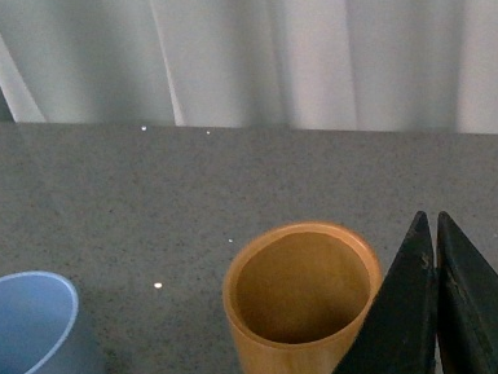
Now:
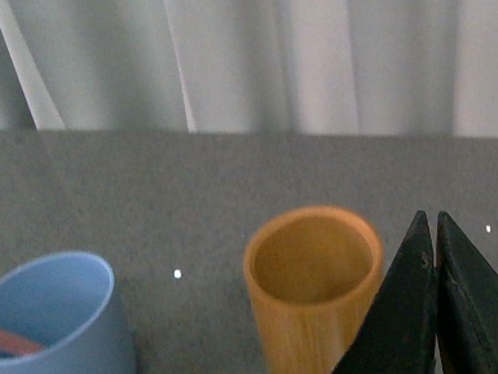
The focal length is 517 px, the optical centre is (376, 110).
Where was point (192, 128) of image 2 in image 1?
[179, 122]
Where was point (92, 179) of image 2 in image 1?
[71, 177]
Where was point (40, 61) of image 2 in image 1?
[16, 50]
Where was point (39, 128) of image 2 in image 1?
[16, 121]
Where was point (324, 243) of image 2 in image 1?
[316, 261]
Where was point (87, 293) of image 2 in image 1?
[47, 318]
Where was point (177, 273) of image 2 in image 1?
[159, 283]
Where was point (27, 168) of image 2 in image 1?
[2, 165]
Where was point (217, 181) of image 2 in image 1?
[205, 181]
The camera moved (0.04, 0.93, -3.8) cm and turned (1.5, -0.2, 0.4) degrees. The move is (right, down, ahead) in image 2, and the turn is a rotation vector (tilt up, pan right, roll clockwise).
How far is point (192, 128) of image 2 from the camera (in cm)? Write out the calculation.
Same point in image 1: (179, 122)
Lens distortion: small
Without the rotation = (179, 122) rotated by (-1.5, 0.2, -0.4) degrees = (181, 137)
Parallax in x = 181 - 192 = -11 px
Pixels from centre = 181 - 376 = -195 px
Depth = (focal length * move right - pixels from centre * move ahead) / parallax = (517 * 0.04 - (-195) * (-3.8)) / (-11) = (20.68 - 741) / (-11) = -720.32 / (-11) = 65.5 cm
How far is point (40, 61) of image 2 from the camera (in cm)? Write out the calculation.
Same point in image 1: (16, 50)
Lens distortion: too large to triangulate
Depth ~ 59.8 cm
